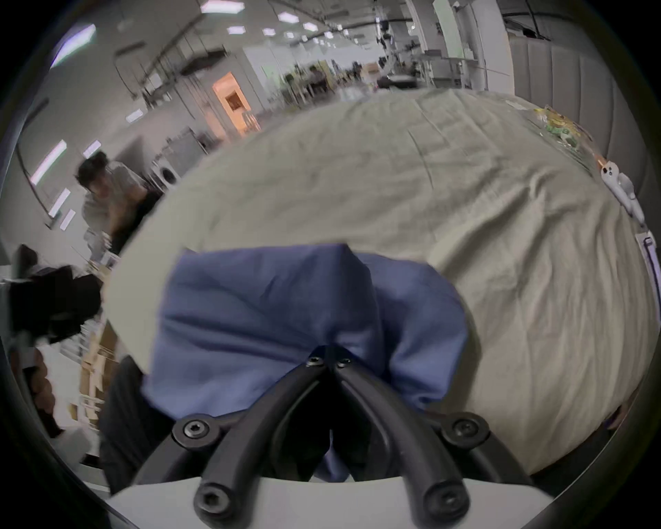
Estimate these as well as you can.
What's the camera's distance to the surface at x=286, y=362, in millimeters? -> 122 millimeters.
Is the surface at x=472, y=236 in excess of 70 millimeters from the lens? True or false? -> True.
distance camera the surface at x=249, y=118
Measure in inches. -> 194.5 inches.
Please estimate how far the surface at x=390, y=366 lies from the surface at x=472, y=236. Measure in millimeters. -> 135 millimeters.
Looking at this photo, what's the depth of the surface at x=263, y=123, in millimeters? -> 4304 millimeters.
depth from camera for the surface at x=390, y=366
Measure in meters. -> 0.102 meters.
